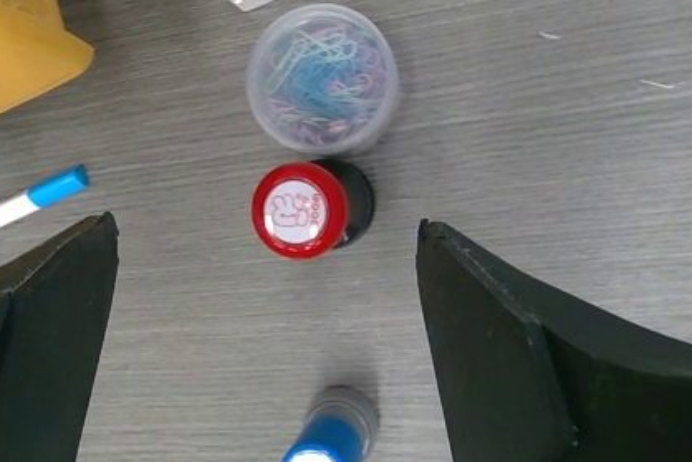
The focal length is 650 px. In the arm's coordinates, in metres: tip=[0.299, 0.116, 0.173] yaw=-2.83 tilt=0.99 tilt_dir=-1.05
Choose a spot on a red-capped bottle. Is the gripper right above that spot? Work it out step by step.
Red-capped bottle: pixel (313, 207)
Where the gripper would land: (339, 229)
Offset right in the image: about -0.008 m
Offset up in the image: about 0.007 m
Image right, in the arm's axes = (cos(yaw), sin(yaw)) = (cos(-2.83), sin(-2.83)) = (-0.952, -0.307)
Image up, in the arm's axes = (-sin(yaw), cos(yaw)) = (0.307, -0.952)
Move = offset right * image right + offset up * image up = -0.008 * (-0.952, -0.307) + 0.007 * (0.307, -0.952) = (0.010, -0.004) m
Target = tip + move = (0.299, 0.116) + (0.010, -0.004) = (0.309, 0.112) m
Distance to move = sqrt(0.010^2 + (-0.004)^2) = 0.011 m
Lined up (within 0.02 m)? 0.011 < 0.02, so yes
